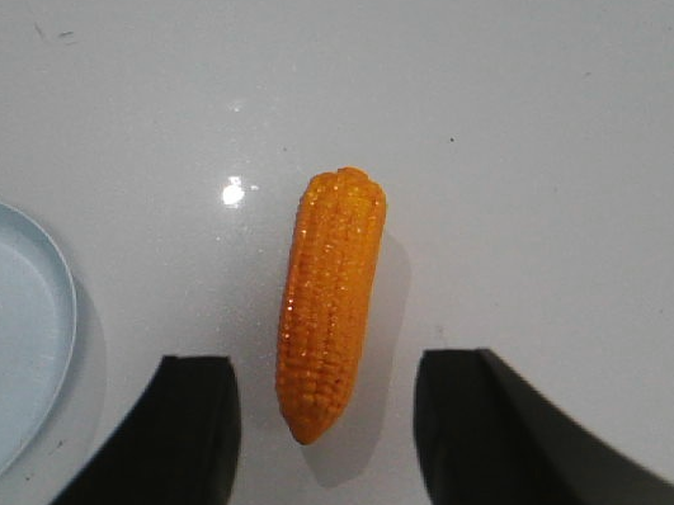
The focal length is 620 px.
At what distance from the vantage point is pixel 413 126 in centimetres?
37.8

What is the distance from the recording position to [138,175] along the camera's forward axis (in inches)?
14.87

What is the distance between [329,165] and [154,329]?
13.7cm

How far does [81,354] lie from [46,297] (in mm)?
41

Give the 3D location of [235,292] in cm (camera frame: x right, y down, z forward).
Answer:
(-5.6, 2.2, 34.3)

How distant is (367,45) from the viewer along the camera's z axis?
40.7 cm

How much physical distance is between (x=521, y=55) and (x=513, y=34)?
0.055 ft

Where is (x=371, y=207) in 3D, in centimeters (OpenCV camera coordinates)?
(1.7, -2.2, 31.1)

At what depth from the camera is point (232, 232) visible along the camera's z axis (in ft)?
1.173

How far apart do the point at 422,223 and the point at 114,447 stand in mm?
279

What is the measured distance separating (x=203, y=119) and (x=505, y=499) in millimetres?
347

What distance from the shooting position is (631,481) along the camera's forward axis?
0.079 meters

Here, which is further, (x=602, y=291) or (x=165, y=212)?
(x=165, y=212)

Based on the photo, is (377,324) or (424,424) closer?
(424,424)

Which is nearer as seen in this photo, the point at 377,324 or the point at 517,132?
the point at 377,324

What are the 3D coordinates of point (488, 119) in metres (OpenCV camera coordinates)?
(0.090, -0.079, 0.376)

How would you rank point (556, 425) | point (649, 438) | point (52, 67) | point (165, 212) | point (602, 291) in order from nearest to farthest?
point (556, 425) → point (649, 438) → point (602, 291) → point (165, 212) → point (52, 67)

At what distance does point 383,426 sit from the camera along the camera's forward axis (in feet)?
1.015

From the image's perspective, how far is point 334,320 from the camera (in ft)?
0.928

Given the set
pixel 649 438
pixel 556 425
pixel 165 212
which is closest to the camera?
pixel 556 425

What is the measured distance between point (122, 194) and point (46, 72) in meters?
0.119

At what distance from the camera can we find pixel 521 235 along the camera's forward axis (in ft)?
1.130

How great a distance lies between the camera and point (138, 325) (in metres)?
0.338
